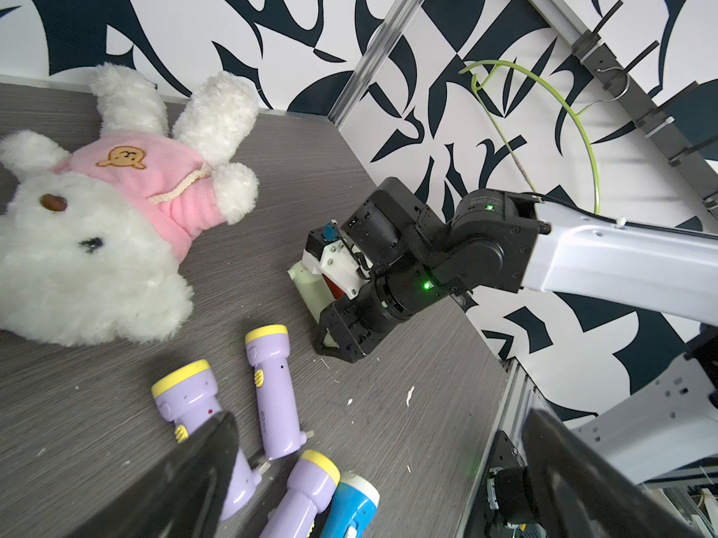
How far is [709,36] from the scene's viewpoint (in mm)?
406

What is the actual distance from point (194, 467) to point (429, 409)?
0.468m

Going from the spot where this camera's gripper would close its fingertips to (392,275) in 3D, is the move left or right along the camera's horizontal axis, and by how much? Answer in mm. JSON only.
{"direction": "right", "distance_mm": 28}

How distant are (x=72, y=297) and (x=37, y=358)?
8.4 cm

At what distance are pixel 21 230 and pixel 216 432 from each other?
0.229 meters

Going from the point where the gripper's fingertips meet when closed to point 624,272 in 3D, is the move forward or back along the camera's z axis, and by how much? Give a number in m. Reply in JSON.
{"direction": "forward", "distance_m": 0.116}

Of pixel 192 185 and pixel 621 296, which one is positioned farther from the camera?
pixel 192 185

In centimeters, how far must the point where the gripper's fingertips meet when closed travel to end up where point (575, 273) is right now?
21.0

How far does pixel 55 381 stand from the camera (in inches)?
10.18

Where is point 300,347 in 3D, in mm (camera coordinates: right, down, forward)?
(-74, 95, 404)

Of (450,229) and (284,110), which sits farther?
(284,110)

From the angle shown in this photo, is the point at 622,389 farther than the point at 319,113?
No

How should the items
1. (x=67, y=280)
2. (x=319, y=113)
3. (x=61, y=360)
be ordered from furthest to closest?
(x=319, y=113) > (x=61, y=360) > (x=67, y=280)

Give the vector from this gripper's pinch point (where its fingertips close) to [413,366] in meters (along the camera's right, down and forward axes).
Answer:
(0.090, 0.106, 0.414)

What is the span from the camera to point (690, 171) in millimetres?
441

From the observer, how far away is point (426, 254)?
0.840 ft

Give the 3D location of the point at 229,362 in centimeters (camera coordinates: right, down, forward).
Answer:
(-14.1, 9.5, 34.2)

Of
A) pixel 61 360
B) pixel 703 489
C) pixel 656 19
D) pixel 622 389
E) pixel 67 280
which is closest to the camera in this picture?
pixel 67 280

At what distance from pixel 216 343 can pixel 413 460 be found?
0.299 m

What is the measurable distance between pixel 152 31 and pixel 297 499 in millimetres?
571

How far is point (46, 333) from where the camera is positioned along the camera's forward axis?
0.730 ft

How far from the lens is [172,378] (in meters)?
0.269

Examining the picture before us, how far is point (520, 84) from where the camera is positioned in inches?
22.08

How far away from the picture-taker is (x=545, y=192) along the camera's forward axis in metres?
0.588

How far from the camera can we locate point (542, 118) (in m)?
0.557

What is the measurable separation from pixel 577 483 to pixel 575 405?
79.6 cm

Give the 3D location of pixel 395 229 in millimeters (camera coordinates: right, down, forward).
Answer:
(34, -34, 268)
